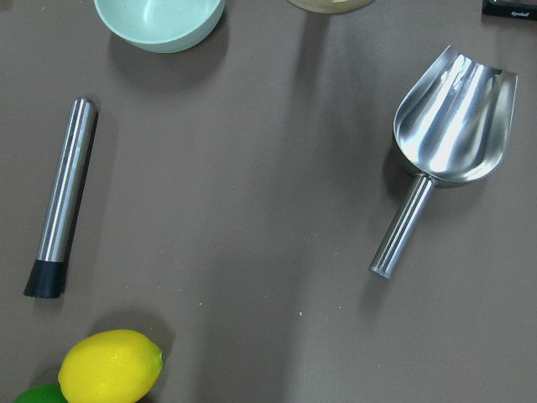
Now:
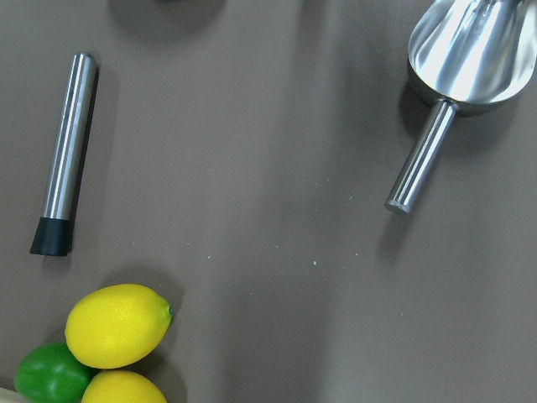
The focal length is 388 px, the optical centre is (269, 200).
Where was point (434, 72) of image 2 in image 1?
[415, 147]
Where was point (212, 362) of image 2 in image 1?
out of view
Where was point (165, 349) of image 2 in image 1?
[156, 392]
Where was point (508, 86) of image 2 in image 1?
[480, 162]
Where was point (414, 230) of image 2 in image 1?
[392, 287]
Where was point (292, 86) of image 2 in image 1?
[285, 143]
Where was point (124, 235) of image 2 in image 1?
[118, 278]
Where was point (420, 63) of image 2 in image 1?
[404, 137]
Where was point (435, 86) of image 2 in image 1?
[417, 162]
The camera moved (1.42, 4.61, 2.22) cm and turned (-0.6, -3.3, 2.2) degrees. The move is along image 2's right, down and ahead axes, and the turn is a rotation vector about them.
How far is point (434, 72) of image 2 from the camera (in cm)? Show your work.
Same point in image 1: (415, 147)
Lens distortion: small
With the camera's turn undone = (415, 147) rotated by (0.6, 3.3, -2.2) degrees = (439, 135)
Shift in y = 135 - 72 = 63 px
Pixels from centre = 135 - 200 = -65 px
Depth = (focal length * move down - pixels from centre * move ahead) / shift = (388 * 4.61 - (-65) * 2.22) / 63 = (1788.68 - (-144.3)) / 63 = 1932.98 / 63 = 30.7 cm
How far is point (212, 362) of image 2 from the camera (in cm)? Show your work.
Same point in image 1: out of view, so can't triangulate
Estimated depth: about 34.6 cm
